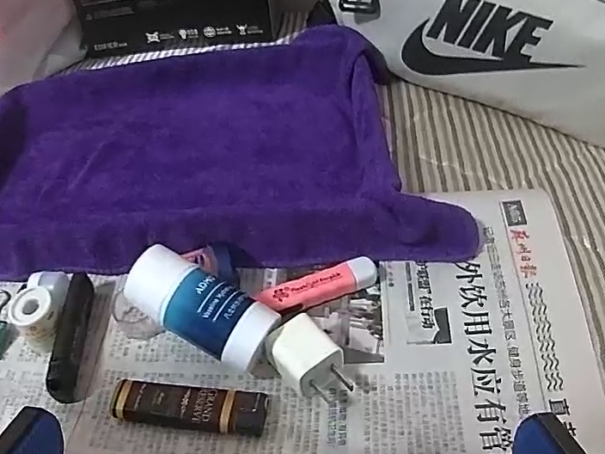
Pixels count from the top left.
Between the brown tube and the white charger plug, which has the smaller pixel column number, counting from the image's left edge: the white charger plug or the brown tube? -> the brown tube
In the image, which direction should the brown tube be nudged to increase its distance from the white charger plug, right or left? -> left
